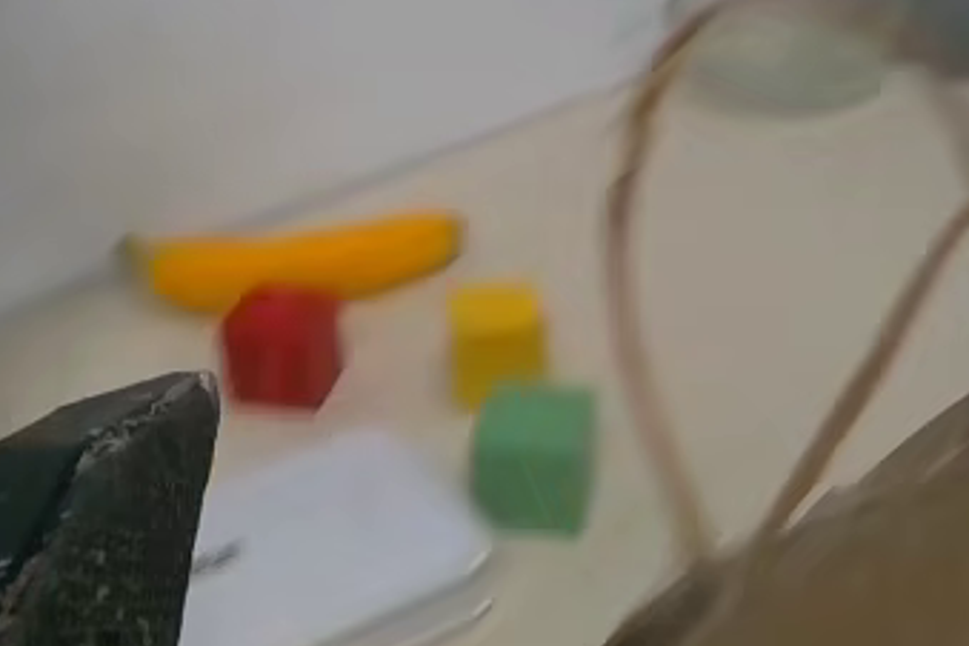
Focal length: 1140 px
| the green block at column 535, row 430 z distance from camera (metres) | 0.41 |
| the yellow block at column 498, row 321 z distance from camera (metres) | 0.48 |
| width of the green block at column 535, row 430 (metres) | 0.05 |
